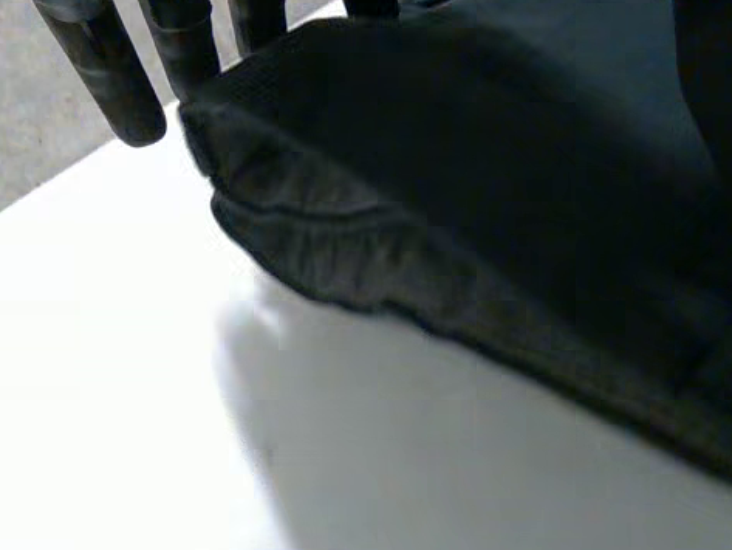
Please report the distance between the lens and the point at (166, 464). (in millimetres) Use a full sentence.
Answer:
In this image, the depth of the point at (166, 464) is roughly 177 mm.
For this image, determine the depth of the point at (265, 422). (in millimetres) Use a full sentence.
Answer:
The camera depth at the point at (265, 422) is 174 mm.
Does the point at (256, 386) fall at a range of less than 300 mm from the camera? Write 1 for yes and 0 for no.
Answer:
1
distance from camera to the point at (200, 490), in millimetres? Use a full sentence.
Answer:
Along the camera's viewing axis, the point at (200, 490) is 164 mm out.
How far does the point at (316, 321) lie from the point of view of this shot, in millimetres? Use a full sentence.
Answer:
From the lens, the point at (316, 321) is about 201 mm away.
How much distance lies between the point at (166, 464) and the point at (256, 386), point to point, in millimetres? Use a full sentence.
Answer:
distance from the point at (166, 464) to the point at (256, 386) is roughly 34 mm
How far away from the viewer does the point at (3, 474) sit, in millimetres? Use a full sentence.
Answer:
From where the picture was taken, the point at (3, 474) is about 207 mm away.
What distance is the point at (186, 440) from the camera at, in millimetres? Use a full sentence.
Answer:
Judging by eye, the point at (186, 440) is 182 mm from the camera.
